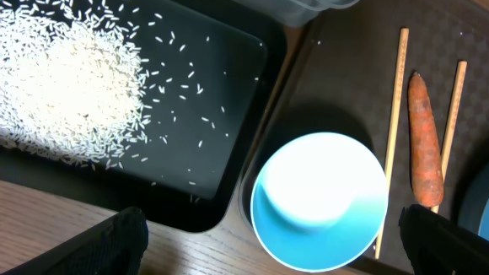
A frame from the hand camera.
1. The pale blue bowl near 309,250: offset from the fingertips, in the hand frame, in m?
right by 0.035 m, down by 0.138 m, forward by 0.100 m
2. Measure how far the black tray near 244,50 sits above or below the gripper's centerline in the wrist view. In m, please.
up by 0.022 m
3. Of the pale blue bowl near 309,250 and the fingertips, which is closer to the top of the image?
the fingertips
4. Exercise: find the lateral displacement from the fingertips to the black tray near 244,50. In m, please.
left by 0.025 m
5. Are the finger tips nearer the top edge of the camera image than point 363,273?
yes
